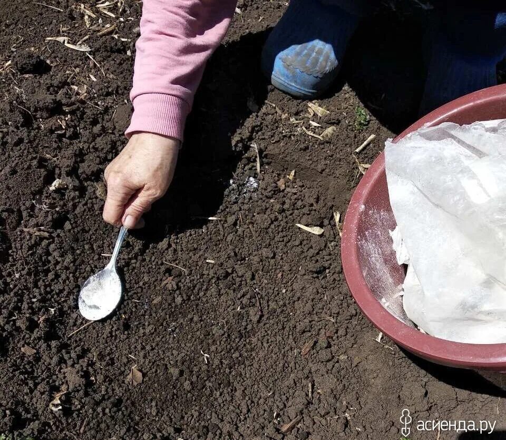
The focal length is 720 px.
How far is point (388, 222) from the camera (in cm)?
80.1
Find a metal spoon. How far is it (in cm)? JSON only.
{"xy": [102, 288], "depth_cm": 83.0}
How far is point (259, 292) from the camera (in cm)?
85.7
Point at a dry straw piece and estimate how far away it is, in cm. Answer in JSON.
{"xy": [69, 45], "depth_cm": 93.5}
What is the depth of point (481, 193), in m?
0.72
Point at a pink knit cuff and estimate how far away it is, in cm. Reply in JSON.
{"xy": [158, 115], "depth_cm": 80.8}
